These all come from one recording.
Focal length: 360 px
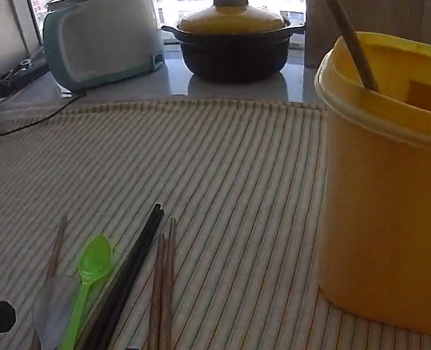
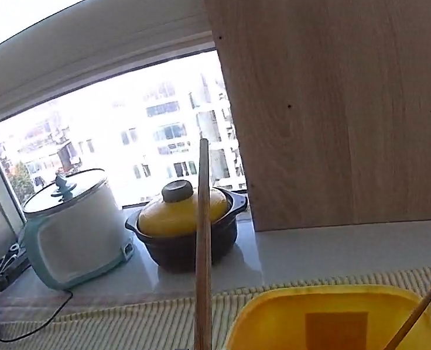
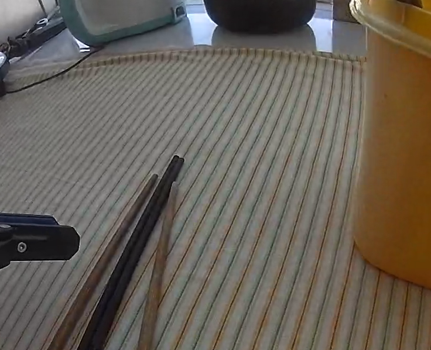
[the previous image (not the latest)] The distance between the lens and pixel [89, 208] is fifty-six centimetres.
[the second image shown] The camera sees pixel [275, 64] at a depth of fifty-two centimetres.
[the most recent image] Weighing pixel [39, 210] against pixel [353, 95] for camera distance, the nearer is pixel [39, 210].
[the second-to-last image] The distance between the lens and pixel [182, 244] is fifty-one centimetres.
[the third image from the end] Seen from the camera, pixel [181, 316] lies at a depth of twenty-one centimetres.
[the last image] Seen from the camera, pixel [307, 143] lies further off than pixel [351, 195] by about four centimetres.
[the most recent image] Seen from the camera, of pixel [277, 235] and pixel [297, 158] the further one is pixel [297, 158].
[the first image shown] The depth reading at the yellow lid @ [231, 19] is forty-five centimetres.
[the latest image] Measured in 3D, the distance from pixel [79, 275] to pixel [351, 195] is eighteen centimetres.
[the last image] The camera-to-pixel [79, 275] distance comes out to twenty centimetres.
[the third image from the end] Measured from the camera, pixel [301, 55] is fifty-seven centimetres away.
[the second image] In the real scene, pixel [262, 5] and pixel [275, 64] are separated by nine centimetres, point to point.
